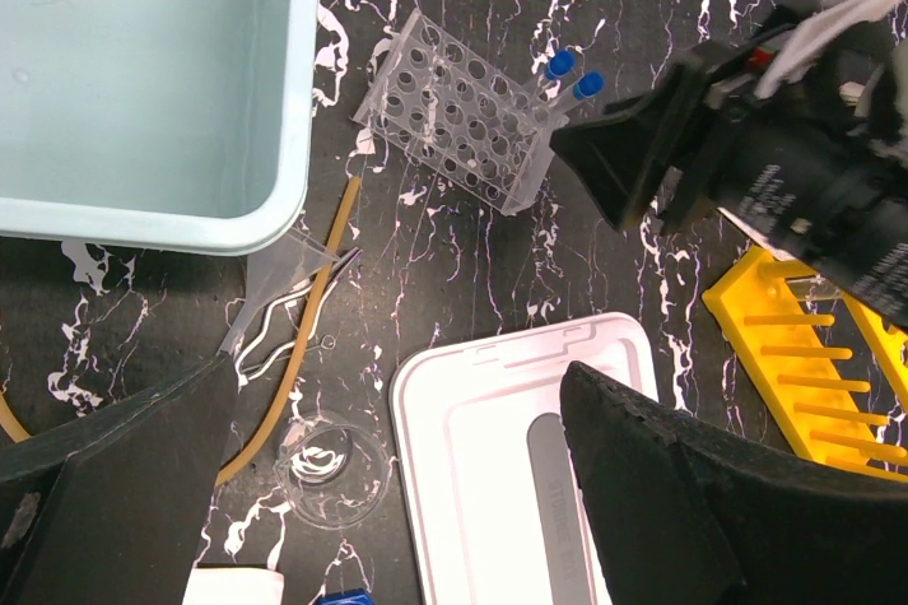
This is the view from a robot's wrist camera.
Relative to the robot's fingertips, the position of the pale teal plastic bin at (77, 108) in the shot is higher.
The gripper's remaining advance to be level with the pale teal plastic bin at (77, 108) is 8.2 inches.
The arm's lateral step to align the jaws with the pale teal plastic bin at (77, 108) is 7.4 inches to the left.
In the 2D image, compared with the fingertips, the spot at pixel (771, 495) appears lower.
